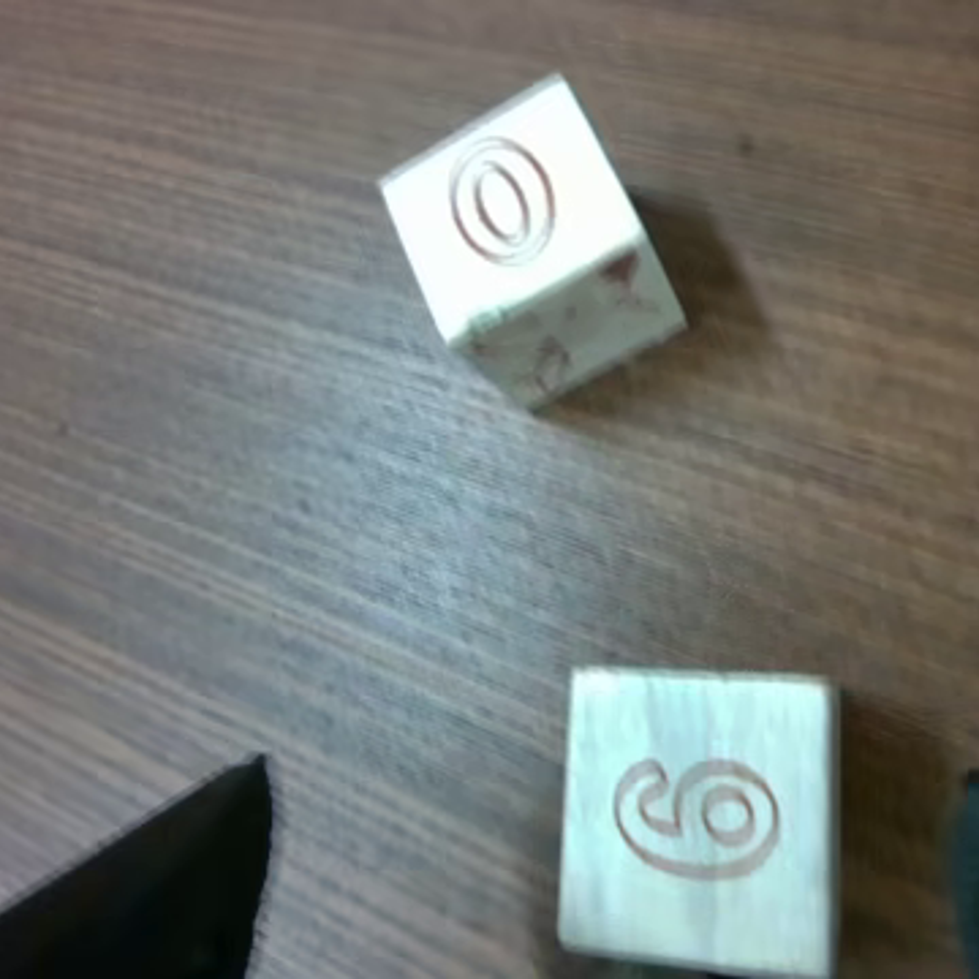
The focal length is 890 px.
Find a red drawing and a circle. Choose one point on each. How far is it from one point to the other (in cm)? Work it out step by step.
Red drawing: pixel (708, 841), depth ≈ 9.5 cm
Circle: pixel (501, 189), depth ≈ 12.2 cm
Gap in the image plane ≈ 8.3 cm
Depth gap = 12.2 - 9.5 = 2.7 cm
Total distance = √(gap in the image plane² + depth gap²) = √(8.3² + 2.7²) = 8.7 cm
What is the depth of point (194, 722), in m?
0.149
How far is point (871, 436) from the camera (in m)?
0.131
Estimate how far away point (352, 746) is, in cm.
14.1
